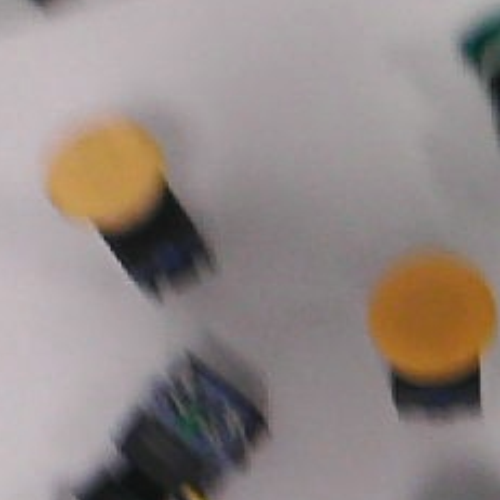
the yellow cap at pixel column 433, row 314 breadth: 4cm
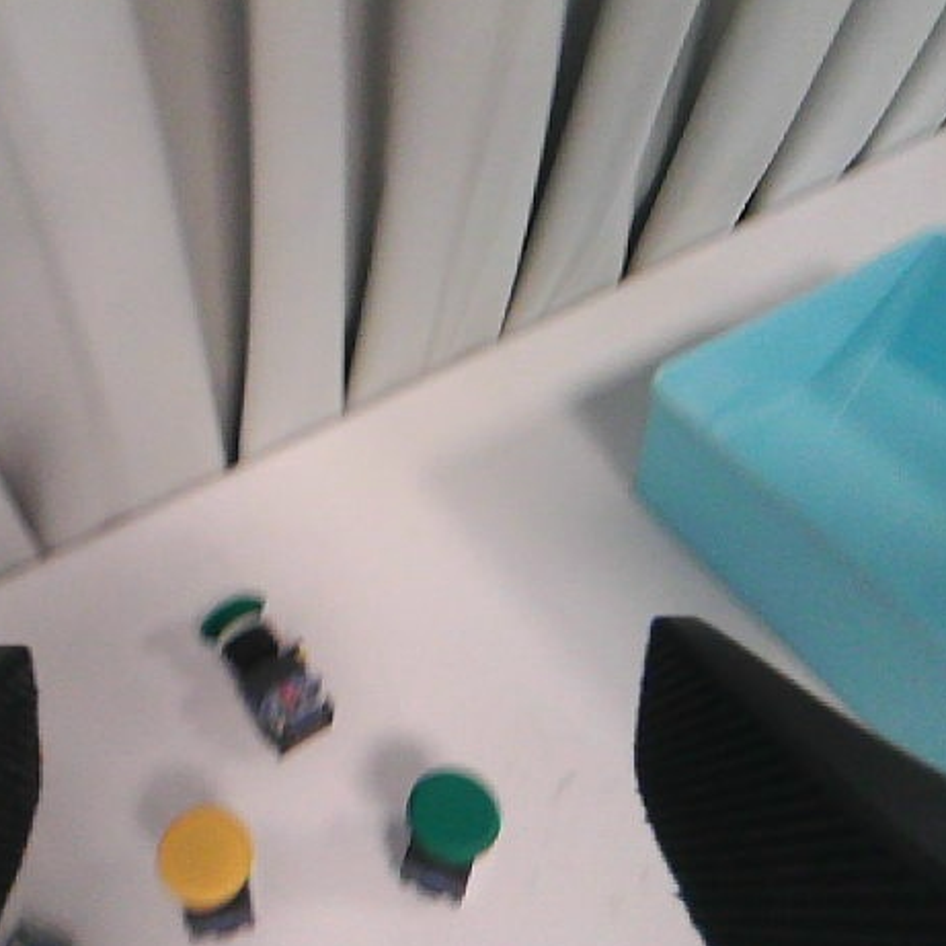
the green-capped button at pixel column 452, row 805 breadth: 4cm
